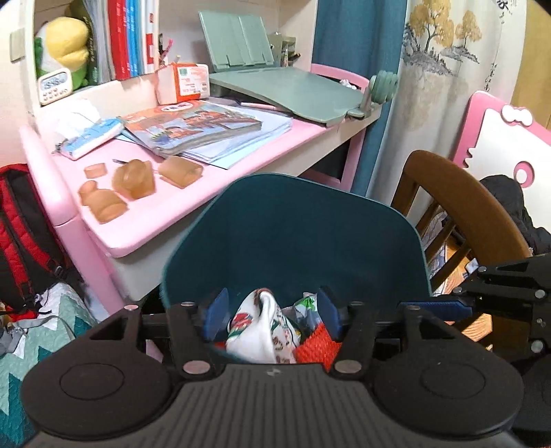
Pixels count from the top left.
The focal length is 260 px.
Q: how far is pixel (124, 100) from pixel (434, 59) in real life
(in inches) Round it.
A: 42 inches
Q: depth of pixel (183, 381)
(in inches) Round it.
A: 2 inches
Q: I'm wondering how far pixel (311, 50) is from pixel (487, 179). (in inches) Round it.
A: 36 inches
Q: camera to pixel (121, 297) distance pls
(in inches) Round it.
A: 12 inches
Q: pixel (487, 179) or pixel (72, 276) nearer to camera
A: pixel (72, 276)
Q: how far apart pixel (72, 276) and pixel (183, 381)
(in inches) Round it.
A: 29 inches
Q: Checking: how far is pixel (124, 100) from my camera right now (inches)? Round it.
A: 17 inches
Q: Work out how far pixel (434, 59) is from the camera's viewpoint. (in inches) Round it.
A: 27 inches
